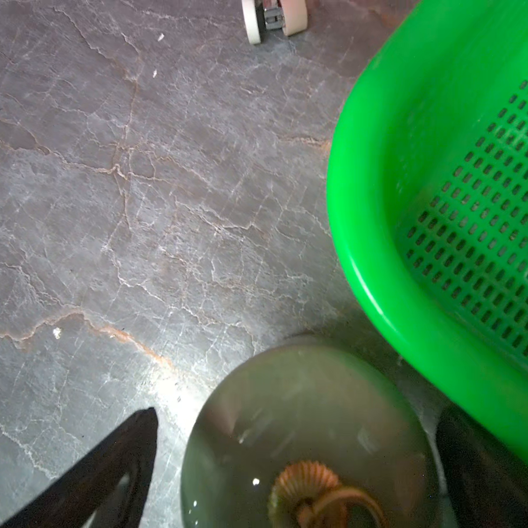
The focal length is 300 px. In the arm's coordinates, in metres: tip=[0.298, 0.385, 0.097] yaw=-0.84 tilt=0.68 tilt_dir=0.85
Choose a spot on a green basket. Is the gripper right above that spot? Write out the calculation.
Green basket: at (498, 279)
Where the gripper would land: (293, 428)
Gap right in the picture ≈ 0.116 m
Gap up in the picture ≈ 0.057 m
Picture right, in the arm's axes = (cos(yaw), sin(yaw)) = (cos(-0.84), sin(-0.84)) = (0.667, -0.745)
Picture up, in the arm's axes = (-sin(yaw), cos(yaw)) = (0.745, 0.667)
Move = gap right × picture right + gap up × picture up = 0.116 × (0.667, -0.745) + 0.057 × (0.745, 0.667) = (0.120, -0.048) m
New position = tip + move = (0.298, 0.385) + (0.120, -0.048) = (0.418, 0.337) m
Distance to move = √(0.120² + (-0.048)²) = 0.129 m
Lined up (within 0.02 m)? 0.129 ≥ 0.02, so no
